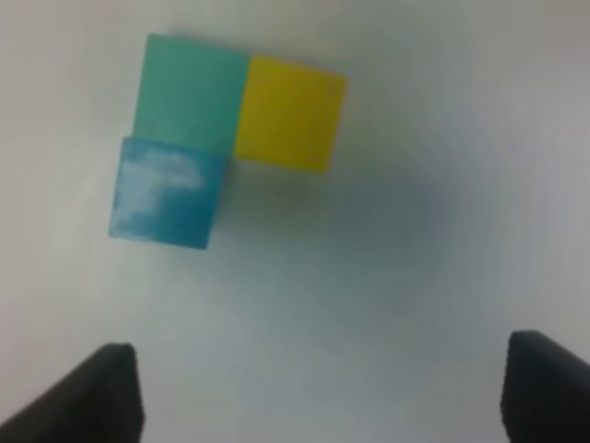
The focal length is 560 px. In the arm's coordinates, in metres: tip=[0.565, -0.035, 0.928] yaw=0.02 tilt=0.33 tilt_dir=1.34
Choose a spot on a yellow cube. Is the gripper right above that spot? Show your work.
Yellow cube: at (290, 113)
Spot straight below the gripper: (263, 257)
Error right in the picture ≈ 0.009 m
Error up in the picture ≈ 0.068 m
Picture right, in the arm's axes = (cos(yaw), sin(yaw)) = (cos(0.02), sin(0.02)) = (1.000, 0.020)
Picture up, in the arm's axes = (-sin(yaw), cos(yaw)) = (-0.020, 1.000)
Move = error right * picture right + error up * picture up = 0.009 * (1.000, 0.020) + 0.068 * (-0.020, 1.000) = (0.008, 0.068) m
New position = tip + move = (0.565, -0.035) + (0.008, 0.068) = (0.573, 0.033) m
Length of the move = sqrt(0.008^2 + 0.068^2) = 0.068 m
Lined up (within 0.02 m)? 0.068 >= 0.02, so no
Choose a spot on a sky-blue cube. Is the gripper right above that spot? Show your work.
Sky-blue cube: at (167, 192)
Spot straight below the gripper: (263, 257)
Error right in the picture ≈ -0.042 m
Error up in the picture ≈ 0.034 m
Picture right, in the arm's axes = (cos(yaw), sin(yaw)) = (cos(0.02), sin(0.02)) = (1.000, 0.020)
Picture up, in the arm's axes = (-sin(yaw), cos(yaw)) = (-0.020, 1.000)
Move = error right * picture right + error up * picture up = -0.042 * (1.000, 0.020) + 0.034 * (-0.020, 1.000) = (-0.043, 0.033) m
New position = tip + move = (0.565, -0.035) + (-0.043, 0.033) = (0.522, -0.002) m
Length of the move = sqrt((-0.043)^2 + 0.033^2) = 0.054 m
Lined up (within 0.02 m)? 0.054 >= 0.02, so no
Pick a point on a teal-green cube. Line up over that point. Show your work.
Teal-green cube: at (192, 88)
Spot straight below the gripper: (263, 257)
Error right in the picture ≈ -0.032 m
Error up in the picture ≈ 0.077 m
Picture right, in the arm's axes = (cos(yaw), sin(yaw)) = (cos(0.02), sin(0.02)) = (1.000, 0.020)
Picture up, in the arm's axes = (-sin(yaw), cos(yaw)) = (-0.020, 1.000)
Move = error right * picture right + error up * picture up = -0.032 * (1.000, 0.020) + 0.077 * (-0.020, 1.000) = (-0.034, 0.076) m
New position = tip + move = (0.565, -0.035) + (-0.034, 0.076) = (0.531, 0.041) m
Length of the move = sqrt((-0.034)^2 + 0.076^2) = 0.083 m
Already lined up (within 0.02 m)? 0.083 >= 0.02, so no
